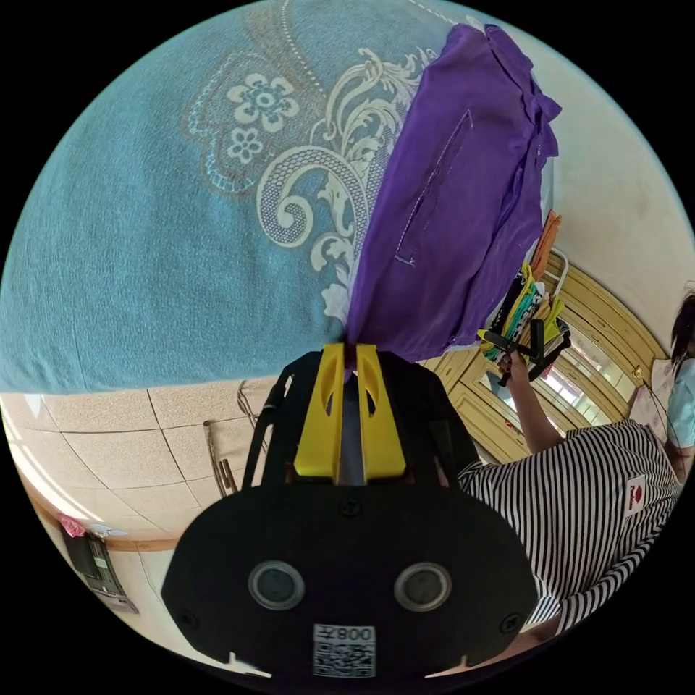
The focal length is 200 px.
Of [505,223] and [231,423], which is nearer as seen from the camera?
[505,223]

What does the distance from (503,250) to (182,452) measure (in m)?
1.849

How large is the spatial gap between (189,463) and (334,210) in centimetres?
172.0

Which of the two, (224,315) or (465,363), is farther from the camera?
(465,363)

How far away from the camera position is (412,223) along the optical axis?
17.5 centimetres

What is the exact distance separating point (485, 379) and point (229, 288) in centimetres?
251.8

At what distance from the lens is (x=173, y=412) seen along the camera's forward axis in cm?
80.7

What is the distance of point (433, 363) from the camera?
2.533 m

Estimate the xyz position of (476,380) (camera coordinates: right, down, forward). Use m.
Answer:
(1.471, 0.312, 2.112)

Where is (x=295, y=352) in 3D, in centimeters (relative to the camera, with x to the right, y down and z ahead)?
(-5.6, -0.1, 20.2)

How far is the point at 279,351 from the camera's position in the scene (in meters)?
0.188

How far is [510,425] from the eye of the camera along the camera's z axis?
1.743m

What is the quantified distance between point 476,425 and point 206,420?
264.1cm

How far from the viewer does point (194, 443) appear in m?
0.994

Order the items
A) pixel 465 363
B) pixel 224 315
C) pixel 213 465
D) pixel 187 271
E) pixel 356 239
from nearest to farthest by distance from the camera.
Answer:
pixel 187 271 < pixel 224 315 < pixel 356 239 < pixel 213 465 < pixel 465 363

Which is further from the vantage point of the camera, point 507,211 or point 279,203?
point 507,211

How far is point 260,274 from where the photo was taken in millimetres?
136

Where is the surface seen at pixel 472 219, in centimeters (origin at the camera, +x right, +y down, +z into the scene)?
(18.0, -19.9, 23.0)

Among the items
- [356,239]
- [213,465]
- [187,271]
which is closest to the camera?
[187,271]

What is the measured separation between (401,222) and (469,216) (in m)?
0.150

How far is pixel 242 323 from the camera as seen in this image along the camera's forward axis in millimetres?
147

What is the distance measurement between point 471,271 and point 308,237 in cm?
32.8

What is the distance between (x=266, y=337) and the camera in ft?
0.558
